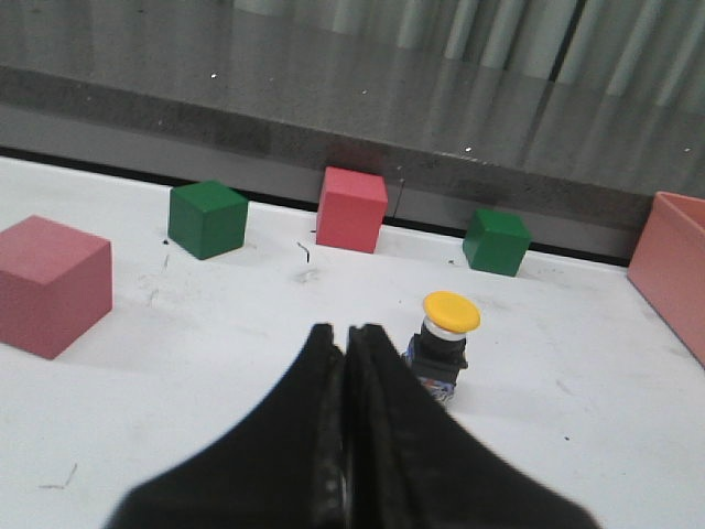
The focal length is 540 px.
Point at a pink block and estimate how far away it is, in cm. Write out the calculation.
Position in the image: (55, 265)
Opposite edges: (56, 223), (56, 356)
Size in the image = 356 - 223 = 133 px
True size ~ 8.6 cm
Depth = focal length * true size / size in the image = 540 * 8.6 / 133 = 34.9 cm
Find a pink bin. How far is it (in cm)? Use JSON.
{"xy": [666, 269], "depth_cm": 54.4}
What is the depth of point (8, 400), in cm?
29.8
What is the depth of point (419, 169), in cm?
56.8
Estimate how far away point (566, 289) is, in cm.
56.1
